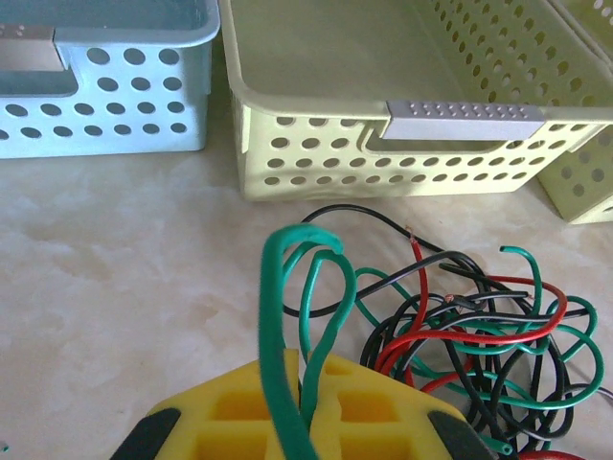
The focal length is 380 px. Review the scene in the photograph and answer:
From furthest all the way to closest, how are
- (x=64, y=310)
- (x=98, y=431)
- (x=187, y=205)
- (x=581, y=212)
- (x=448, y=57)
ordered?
(x=448, y=57)
(x=581, y=212)
(x=187, y=205)
(x=64, y=310)
(x=98, y=431)

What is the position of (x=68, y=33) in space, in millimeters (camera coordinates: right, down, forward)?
(-91, -78, 146)

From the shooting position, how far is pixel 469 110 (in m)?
0.166

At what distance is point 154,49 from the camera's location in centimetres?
15.9

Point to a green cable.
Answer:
[278,287]

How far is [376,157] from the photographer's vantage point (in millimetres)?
198

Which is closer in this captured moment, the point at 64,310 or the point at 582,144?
the point at 64,310

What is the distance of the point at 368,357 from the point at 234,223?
0.101 meters

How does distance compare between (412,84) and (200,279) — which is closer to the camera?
(200,279)

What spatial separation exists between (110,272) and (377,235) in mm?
147

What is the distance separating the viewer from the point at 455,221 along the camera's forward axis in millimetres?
242

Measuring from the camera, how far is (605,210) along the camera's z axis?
242 millimetres

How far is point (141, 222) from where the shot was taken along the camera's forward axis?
0.203 metres

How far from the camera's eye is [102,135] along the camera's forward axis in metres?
0.203

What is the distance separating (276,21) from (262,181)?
0.190 metres

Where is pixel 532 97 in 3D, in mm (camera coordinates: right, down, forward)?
(154, -90, 248)

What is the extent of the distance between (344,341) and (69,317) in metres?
0.131

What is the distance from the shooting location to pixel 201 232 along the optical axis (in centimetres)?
20.6
